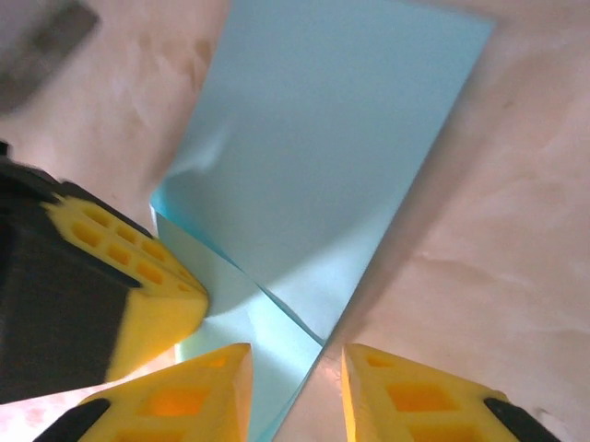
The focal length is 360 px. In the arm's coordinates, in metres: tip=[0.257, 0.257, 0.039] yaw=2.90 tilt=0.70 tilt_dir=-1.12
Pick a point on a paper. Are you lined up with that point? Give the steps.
Paper: pixel (328, 96)
Where the gripper would land if lowered straight down: (340, 336)
Error right in the picture ≈ -0.003 m
Error up in the picture ≈ 0.082 m
Picture right, in the arm's axes = (cos(yaw), sin(yaw)) = (cos(2.90), sin(2.90)) = (-0.971, 0.239)
Picture up, in the arm's axes = (-sin(yaw), cos(yaw)) = (-0.239, -0.971)
Move = error right × picture right + error up × picture up = -0.003 × (-0.971, 0.239) + 0.082 × (-0.239, -0.971) = (-0.017, -0.080) m
Target = tip + move = (0.257, 0.257) + (-0.017, -0.080) = (0.240, 0.177) m
Distance to move = √((-0.017)² + (-0.080)²) = 0.082 m
Lined up (within 0.02 m)? 0.082 ≥ 0.02, so no
